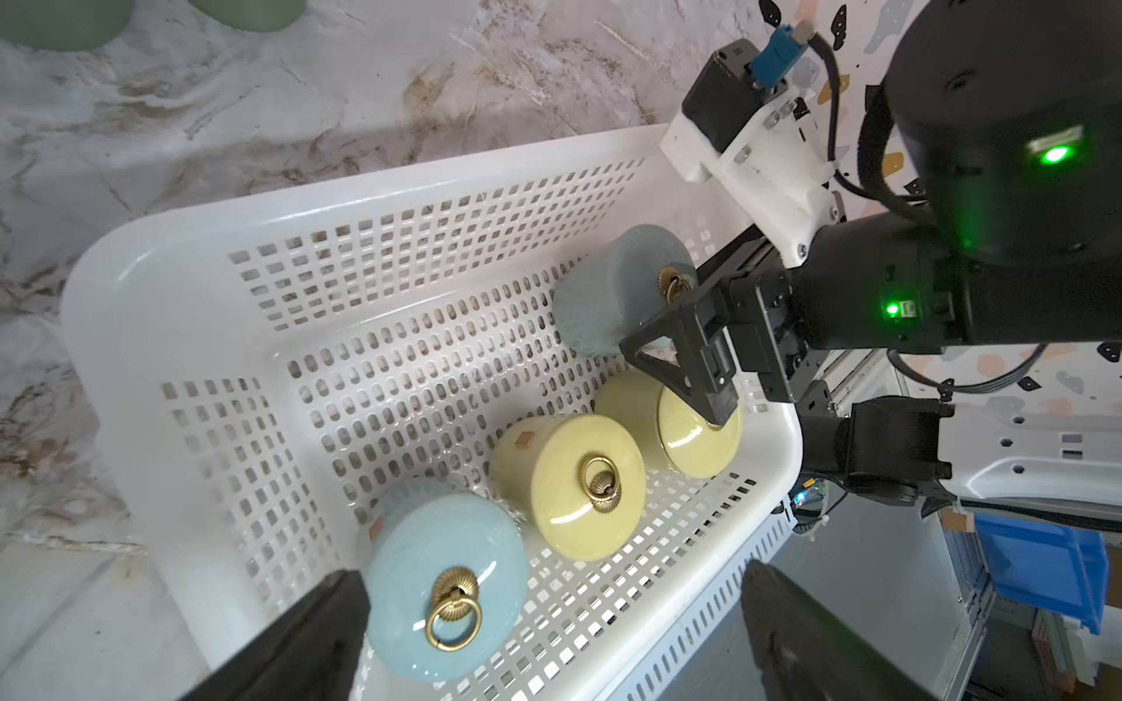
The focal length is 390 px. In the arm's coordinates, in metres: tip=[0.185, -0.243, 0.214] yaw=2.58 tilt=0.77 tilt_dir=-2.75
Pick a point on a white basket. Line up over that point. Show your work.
White basket: at (313, 339)
Where the gripper would land: (444, 506)
Error right in the image ~ -0.062 m
Error up in the image ~ 0.085 m
Image right, in the arm's axes = (cos(yaw), sin(yaw)) = (cos(2.58), sin(2.58)) = (-0.846, 0.533)
Image up, in the arm's axes = (-sin(yaw), cos(yaw)) = (-0.533, -0.846)
Move = error right * image right + error up * image up = -0.062 * (-0.846, 0.533) + 0.085 * (-0.533, -0.846) = (0.007, -0.105) m
New position = tip + move = (0.185, -0.243) + (0.007, -0.105) = (0.192, -0.348) m
Length of the move = sqrt(0.007**2 + (-0.105)**2) = 0.105 m
Already lined up (within 0.02 m)? 0.105 >= 0.02, so no
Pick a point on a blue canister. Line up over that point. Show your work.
Blue canister: at (617, 288)
Where the gripper would land: (444, 506)
Error right in the image ~ 0.102 m
Error up in the image ~ 0.115 m
Image right, in the arm's axes = (cos(yaw), sin(yaw)) = (cos(2.58), sin(2.58)) = (-0.846, 0.533)
Image up, in the arm's axes = (-sin(yaw), cos(yaw)) = (-0.533, -0.846)
Move = error right * image right + error up * image up = 0.102 * (-0.846, 0.533) + 0.115 * (-0.533, -0.846) = (-0.148, -0.043) m
New position = tip + move = (0.185, -0.243) + (-0.148, -0.043) = (0.037, -0.286) m
Length of the move = sqrt((-0.148)**2 + (-0.043)**2) = 0.154 m
Already lined up (within 0.02 m)? 0.154 >= 0.02, so no
